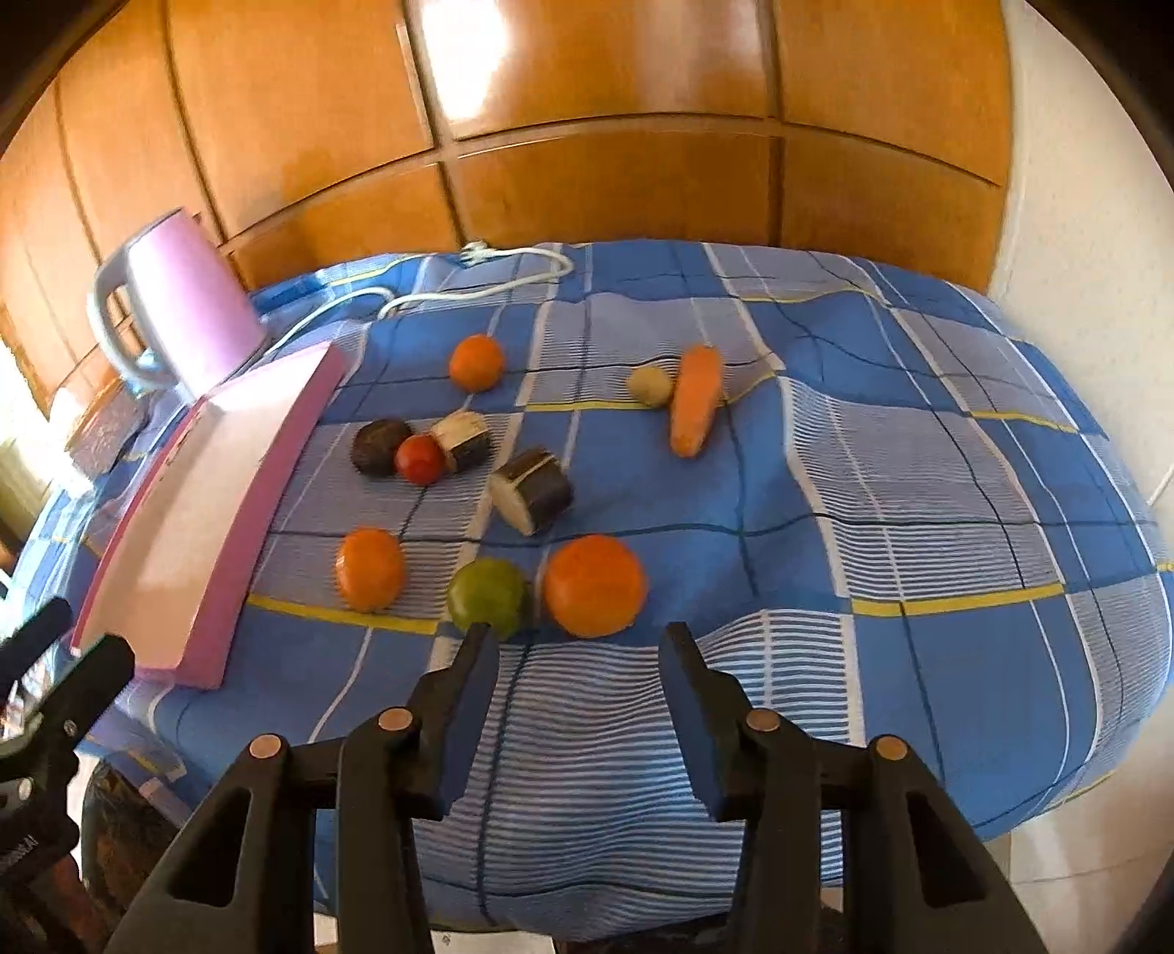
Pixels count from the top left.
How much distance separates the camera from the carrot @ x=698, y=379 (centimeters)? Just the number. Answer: 24.6
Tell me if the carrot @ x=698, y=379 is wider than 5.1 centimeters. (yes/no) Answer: no
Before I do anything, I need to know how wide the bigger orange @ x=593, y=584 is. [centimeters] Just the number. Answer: 3.7
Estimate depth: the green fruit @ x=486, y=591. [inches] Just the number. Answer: 6.5
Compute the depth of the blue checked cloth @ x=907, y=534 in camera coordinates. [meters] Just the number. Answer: 0.180
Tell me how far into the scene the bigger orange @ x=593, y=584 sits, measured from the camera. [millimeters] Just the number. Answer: 159
